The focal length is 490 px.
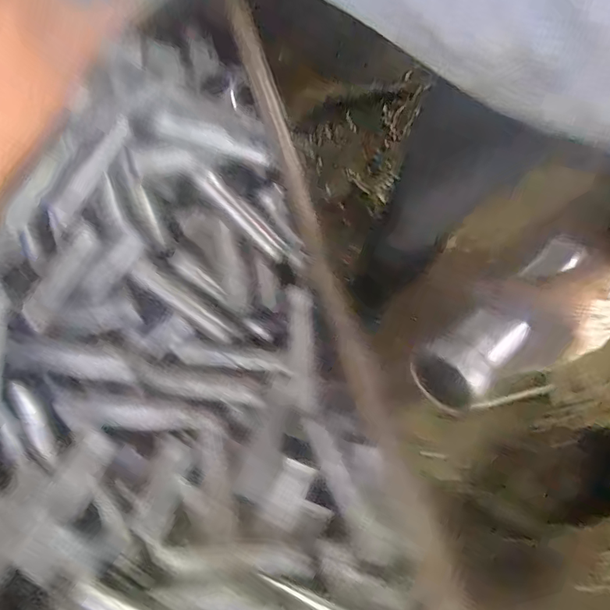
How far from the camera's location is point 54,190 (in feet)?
2.494

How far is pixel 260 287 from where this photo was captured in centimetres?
80.8

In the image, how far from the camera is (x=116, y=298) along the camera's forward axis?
2.573ft

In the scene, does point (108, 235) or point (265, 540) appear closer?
point (265, 540)

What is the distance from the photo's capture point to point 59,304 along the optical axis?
732mm

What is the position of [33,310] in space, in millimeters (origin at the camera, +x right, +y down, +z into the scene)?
(-389, 7, 706)

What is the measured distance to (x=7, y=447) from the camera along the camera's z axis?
0.689 meters

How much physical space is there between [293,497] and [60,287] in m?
0.471

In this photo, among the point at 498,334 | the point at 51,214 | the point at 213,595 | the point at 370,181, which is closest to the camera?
the point at 498,334

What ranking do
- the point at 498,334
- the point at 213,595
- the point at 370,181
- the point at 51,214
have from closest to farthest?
the point at 498,334 → the point at 213,595 → the point at 51,214 → the point at 370,181

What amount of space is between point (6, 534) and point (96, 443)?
0.491ft

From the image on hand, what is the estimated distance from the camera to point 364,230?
4.434 ft

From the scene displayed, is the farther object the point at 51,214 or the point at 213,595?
the point at 51,214

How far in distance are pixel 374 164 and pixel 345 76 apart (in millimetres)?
234

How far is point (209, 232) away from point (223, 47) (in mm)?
295

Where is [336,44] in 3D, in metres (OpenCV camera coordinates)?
(0.079, -0.655, 1.239)

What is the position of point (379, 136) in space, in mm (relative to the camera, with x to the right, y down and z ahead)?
(202, -457, 1340)

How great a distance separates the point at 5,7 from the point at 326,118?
99.2 centimetres

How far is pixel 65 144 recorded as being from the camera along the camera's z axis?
75.7 centimetres

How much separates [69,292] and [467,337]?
0.606 m

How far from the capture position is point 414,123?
136.7 cm

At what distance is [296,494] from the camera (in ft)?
2.379

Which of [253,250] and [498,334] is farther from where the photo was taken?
[253,250]
